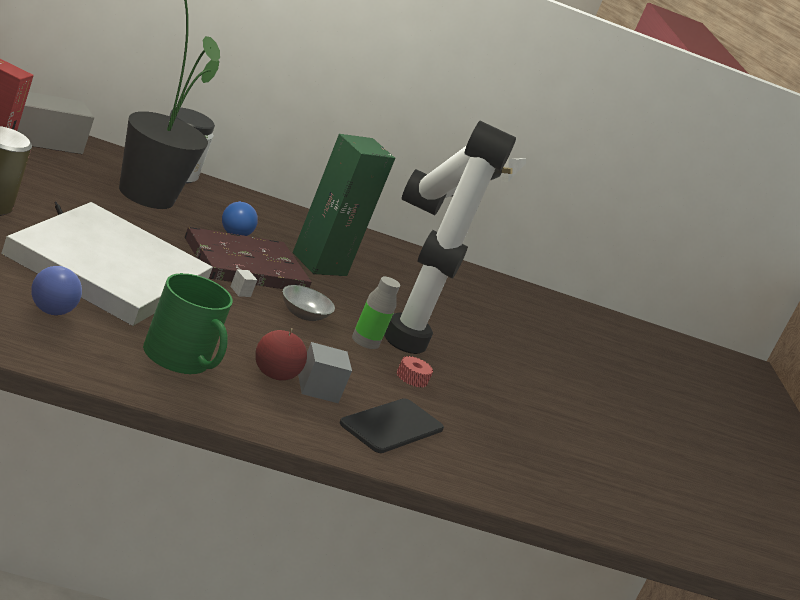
**Question:** Now determine: the spot at pixel (326,444) or the block at (56,123), which is farther from the camera?
A. the block at (56,123)
B. the spot at pixel (326,444)
**Answer:** A

**Question:** What's the length of the vector from the gear at (414,371) to the block at (56,123)?
A. 0.73 metres
B. 1.54 metres
C. 6.82 metres
D. 3.24 metres
**Answer:** A

**Question:** Guess how far the spot at pixel (274,588) is from the lens.
A. 3.01 metres
B. 6.52 metres
**Answer:** A

**Question:** Depth reading at the spot at pixel (419,47)?
A. 2.55 metres
B. 1.81 metres
**Answer:** A

**Question:** At what distance from the camera does the gear at (414,371) appear?
A. 4.13 metres
B. 2.16 metres
**Answer:** B

